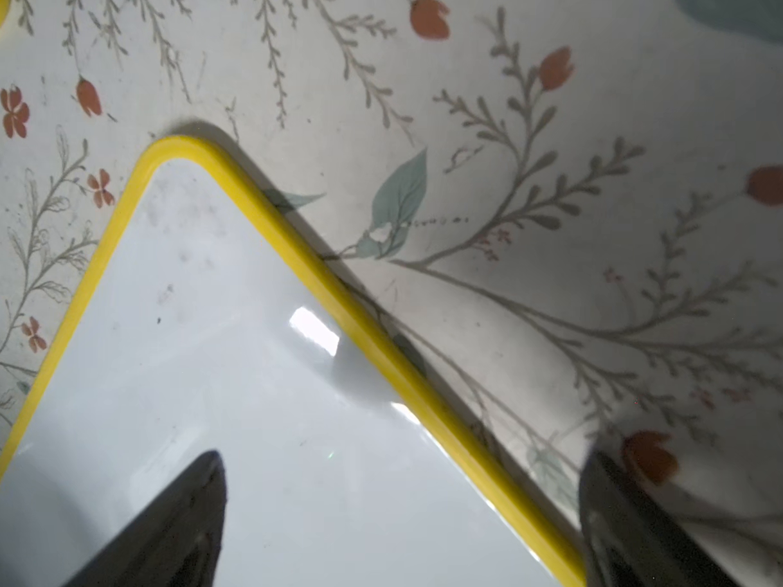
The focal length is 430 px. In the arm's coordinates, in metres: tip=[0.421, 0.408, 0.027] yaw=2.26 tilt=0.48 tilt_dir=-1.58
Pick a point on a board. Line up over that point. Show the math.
Board: at (223, 387)
Going straight down, the gripper lands at: (428, 446)
Offset right in the picture ≈ -0.066 m
Offset up in the picture ≈ 0.000 m
Picture right, in the arm's axes = (cos(yaw), sin(yaw)) = (cos(2.26), sin(2.26)) = (-0.636, 0.772)
Picture up, in the arm's axes = (-sin(yaw), cos(yaw)) = (-0.772, -0.636)
Move = offset right · picture right + offset up · picture up = -0.066 · (-0.636, 0.772) + 0.000 · (-0.772, -0.636) = (0.042, -0.051) m
Goal = tip + move = (0.421, 0.408) + (0.042, -0.051) = (0.463, 0.357) m
Length of the move = √(0.042² + (-0.051)²) = 0.066 m
Lined up to begin with (within 0.02 m)? 0.066 ≥ 0.02, so no
